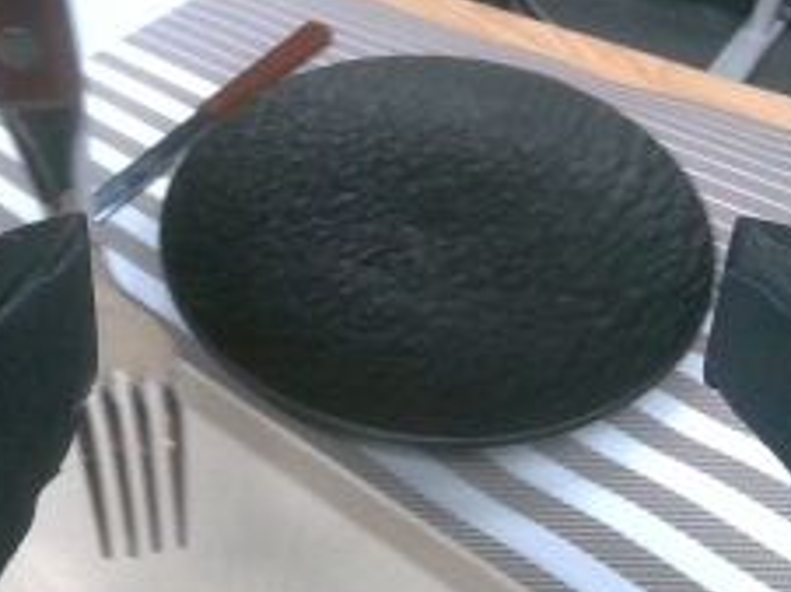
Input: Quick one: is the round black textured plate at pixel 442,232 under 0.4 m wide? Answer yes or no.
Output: yes
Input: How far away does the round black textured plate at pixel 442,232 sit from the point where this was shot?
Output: About 30.3 cm from the camera.
